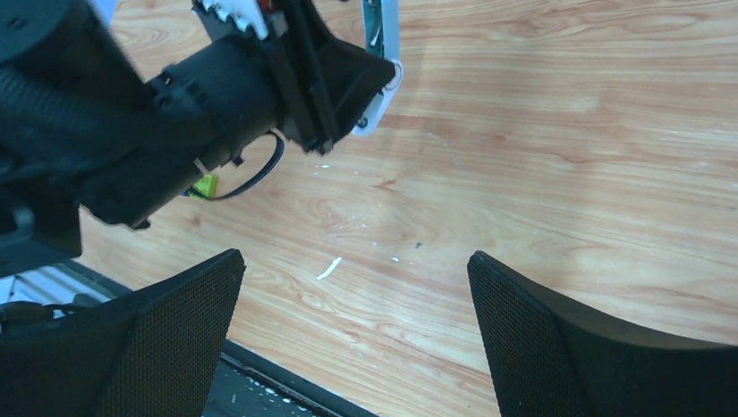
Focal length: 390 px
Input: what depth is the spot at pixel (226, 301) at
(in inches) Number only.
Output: 5
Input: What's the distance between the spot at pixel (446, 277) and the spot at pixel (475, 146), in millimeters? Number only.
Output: 116
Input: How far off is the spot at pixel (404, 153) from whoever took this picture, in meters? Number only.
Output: 0.37
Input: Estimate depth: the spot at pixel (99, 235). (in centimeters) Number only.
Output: 58
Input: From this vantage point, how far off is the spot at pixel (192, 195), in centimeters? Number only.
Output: 48
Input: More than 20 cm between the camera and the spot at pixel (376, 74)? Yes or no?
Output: Yes
